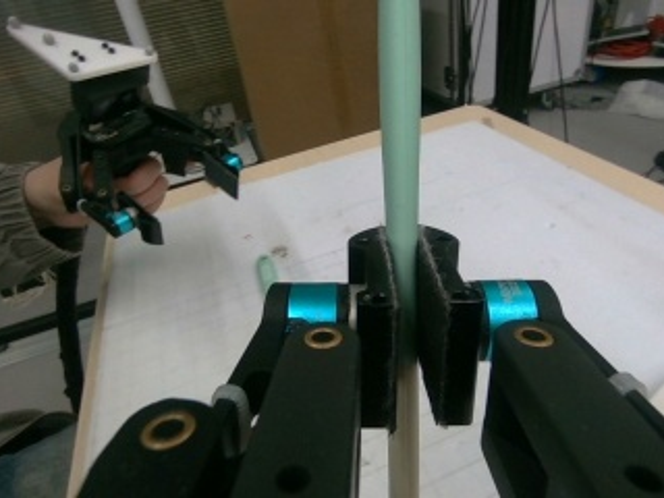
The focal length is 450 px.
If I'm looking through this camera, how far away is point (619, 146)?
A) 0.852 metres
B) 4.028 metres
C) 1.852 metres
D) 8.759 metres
C)
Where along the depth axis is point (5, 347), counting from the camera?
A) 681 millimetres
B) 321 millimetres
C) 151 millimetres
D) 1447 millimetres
D)
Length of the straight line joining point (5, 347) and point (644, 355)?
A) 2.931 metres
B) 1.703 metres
B)
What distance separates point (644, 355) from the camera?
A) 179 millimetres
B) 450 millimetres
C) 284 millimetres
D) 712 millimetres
C)
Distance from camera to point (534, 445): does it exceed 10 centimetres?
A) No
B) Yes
A)
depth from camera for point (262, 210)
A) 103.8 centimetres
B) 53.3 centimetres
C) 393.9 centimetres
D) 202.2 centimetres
B)
